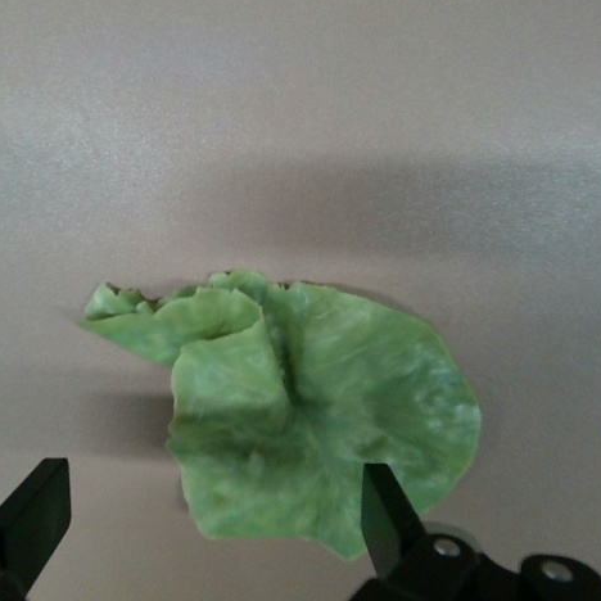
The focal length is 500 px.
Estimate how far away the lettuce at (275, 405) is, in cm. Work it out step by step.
Real span ≈ 9.9 cm
Endpoints: (256, 536), (294, 283)
Apparent span = sqrt((294 - 256)^2 + (536 - 283)^2) = 256 px
Distance = focal length * real span / apparent span = 500 * 9.9 / 256 = 19.3 cm
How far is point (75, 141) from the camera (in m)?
0.169
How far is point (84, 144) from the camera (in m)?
0.169
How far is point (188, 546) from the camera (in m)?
0.202
